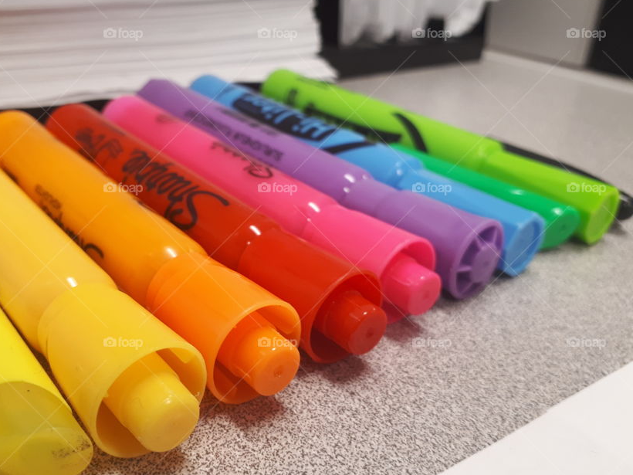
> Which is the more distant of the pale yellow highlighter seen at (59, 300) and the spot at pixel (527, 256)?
That's the spot at pixel (527, 256).
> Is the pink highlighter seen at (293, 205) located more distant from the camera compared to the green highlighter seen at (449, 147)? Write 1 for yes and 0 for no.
0
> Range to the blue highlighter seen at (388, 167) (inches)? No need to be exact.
Roughly 12 in.
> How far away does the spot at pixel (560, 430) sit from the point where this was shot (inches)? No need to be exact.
Approximately 9 in.
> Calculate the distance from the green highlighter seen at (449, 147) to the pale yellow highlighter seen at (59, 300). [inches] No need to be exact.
Roughly 6 in in a straight line.
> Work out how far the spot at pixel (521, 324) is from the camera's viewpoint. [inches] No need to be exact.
10 in or so.
